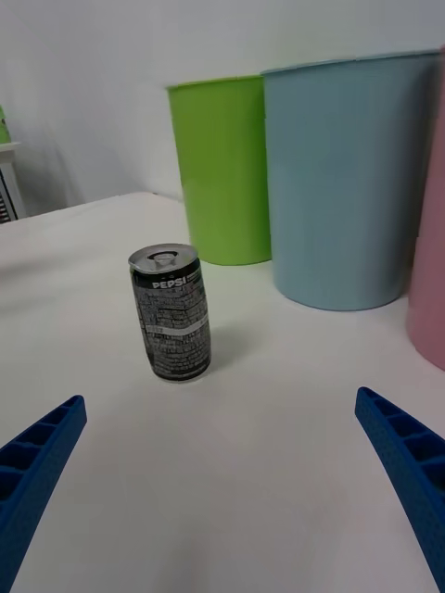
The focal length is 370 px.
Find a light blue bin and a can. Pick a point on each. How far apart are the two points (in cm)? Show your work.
Light blue bin: pixel (347, 165), depth ~ 30.3 cm
Can: pixel (169, 289), depth ~ 26.0 cm
Offset in the image plane ~ 17.7 cm
Depth offset = 30.3 - 26.0 = 4.3 cm
Total distance = sqrt(offset in the image plane**2 + depth offset**2) = sqrt(17.7**2 + 4.3**2) = 18.2 cm
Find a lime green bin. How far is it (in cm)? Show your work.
Position in the image: (220, 139)
Edges: (215, 81), (233, 264)
Apparent size = sqrt((233 - 215)**2 + (264 - 81)**2) = 184 px
True size ~ 21.7 cm
Depth = focal length * true size / apparent size = 370 * 21.7 / 184 = 43.6 cm
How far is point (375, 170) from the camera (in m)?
0.302
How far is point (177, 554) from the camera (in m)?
0.186
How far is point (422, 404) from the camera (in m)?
0.257
